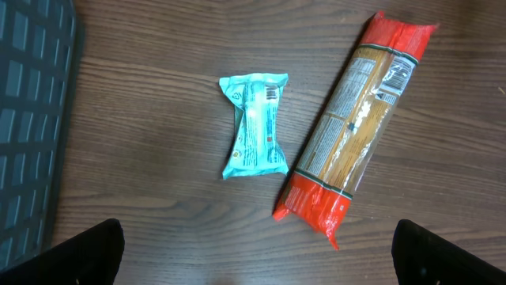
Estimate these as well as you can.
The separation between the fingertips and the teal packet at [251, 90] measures 229 millimetres.
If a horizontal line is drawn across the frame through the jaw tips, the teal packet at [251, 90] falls above it.
